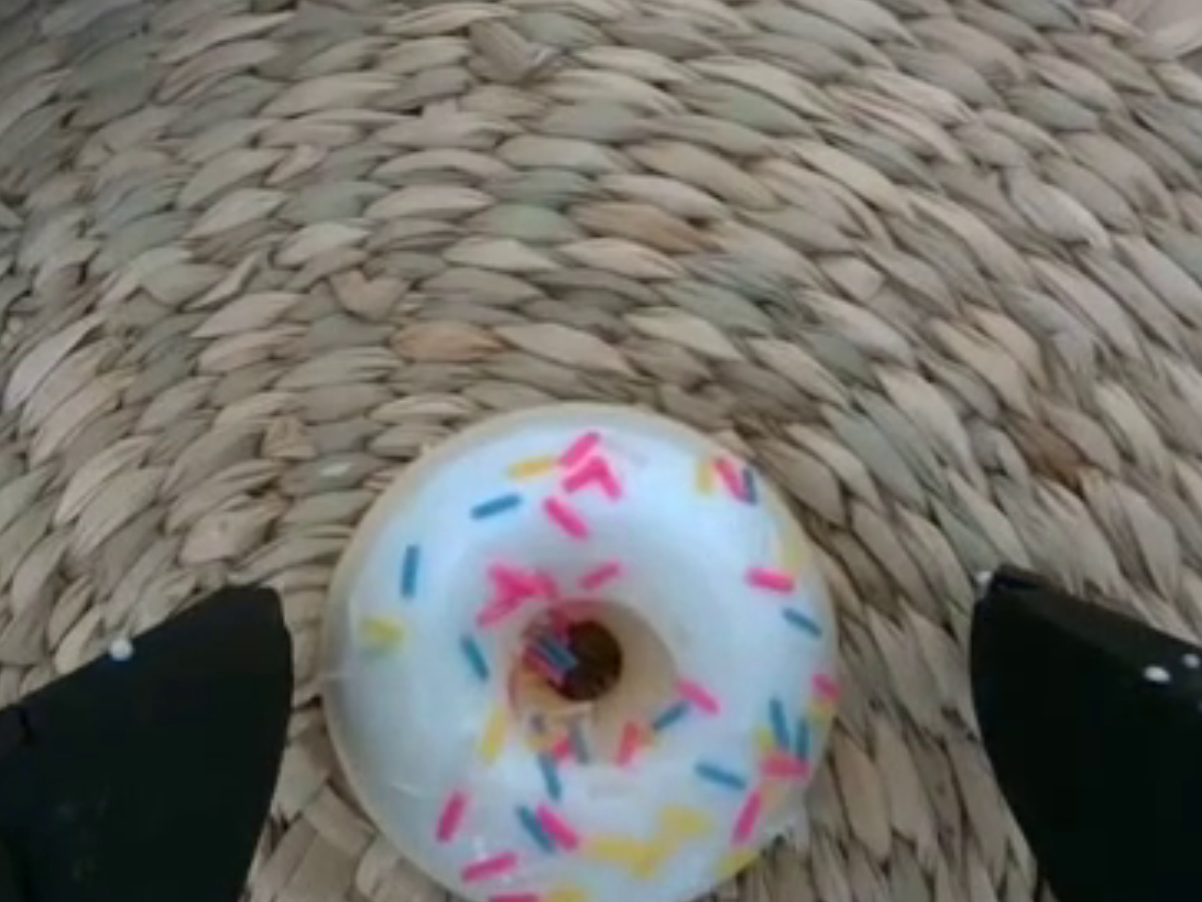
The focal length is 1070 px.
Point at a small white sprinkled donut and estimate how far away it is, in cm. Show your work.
Position in the image: (576, 616)
Edge pixels: (365, 800), (797, 525)
Apparent span = √((797 − 365)² + (800 − 525)²) = 512 px
Real span ≈ 4.8 cm
Distance = focal length × real span ÷ apparent span = 1070 × 4.8 ÷ 512 = 10.0 cm
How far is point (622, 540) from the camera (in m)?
0.10
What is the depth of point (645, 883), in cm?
9.4
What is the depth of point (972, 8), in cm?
12.1
